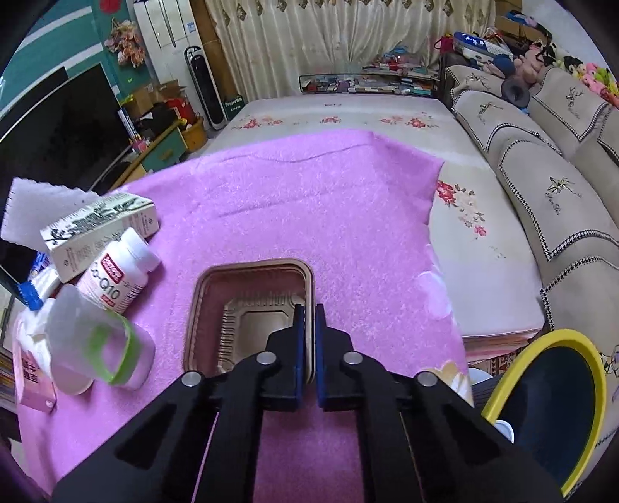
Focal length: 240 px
Camera distance of the point at (123, 346)? (in m)
0.104 meters

is the camera less than 0.088 meters away from the point at (240, 163)
no

What depth does the camera see the point at (112, 340) at? (in m)
0.097 meters

Is it the case that the point at (114, 286) is closer to the camera than the point at (413, 402)?
no

